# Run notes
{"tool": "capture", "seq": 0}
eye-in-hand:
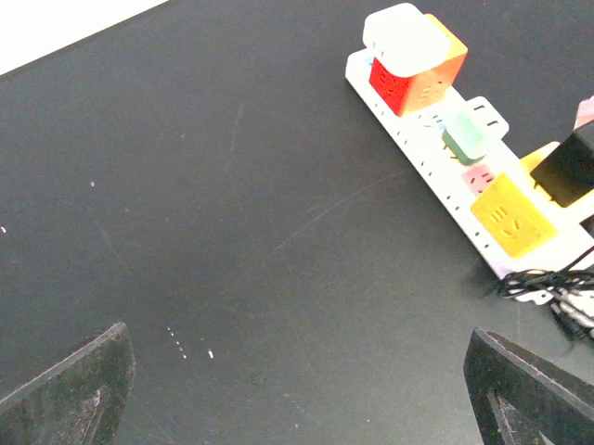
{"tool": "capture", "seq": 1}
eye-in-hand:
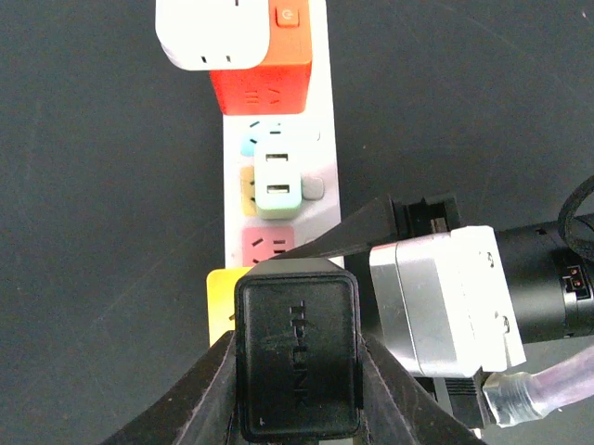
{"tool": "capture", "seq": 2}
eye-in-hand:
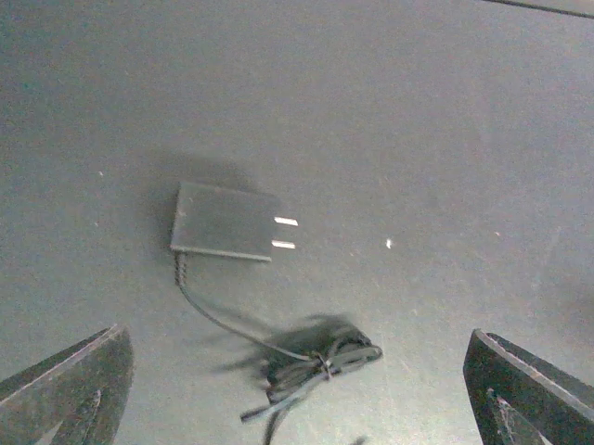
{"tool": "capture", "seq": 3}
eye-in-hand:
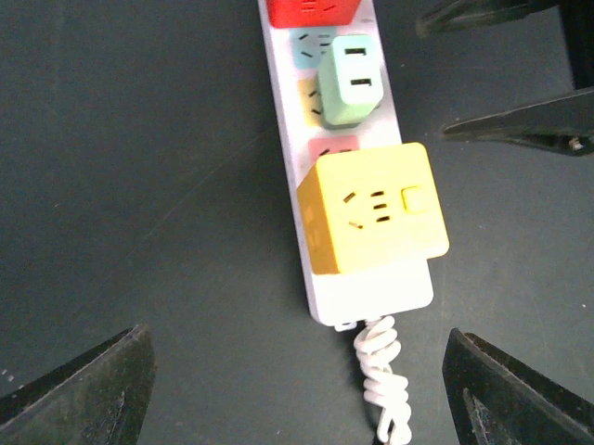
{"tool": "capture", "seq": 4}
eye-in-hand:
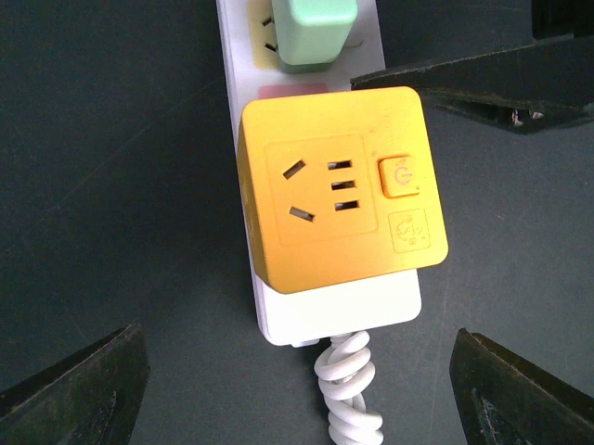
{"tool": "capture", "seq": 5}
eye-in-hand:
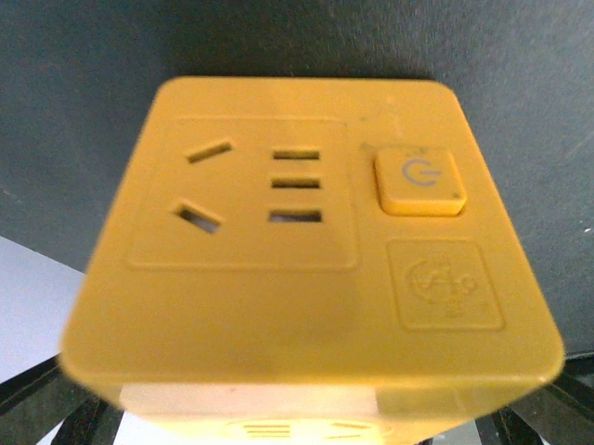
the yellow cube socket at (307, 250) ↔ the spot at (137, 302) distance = 0.024 meters
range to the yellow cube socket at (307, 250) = 0.053 meters
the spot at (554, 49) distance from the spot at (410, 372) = 0.074 meters
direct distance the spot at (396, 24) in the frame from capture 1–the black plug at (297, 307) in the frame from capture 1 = 0.305 meters
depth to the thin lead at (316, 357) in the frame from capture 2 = 0.198 meters
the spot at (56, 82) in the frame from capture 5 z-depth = 0.080 meters
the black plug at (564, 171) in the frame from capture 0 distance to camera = 0.240 meters
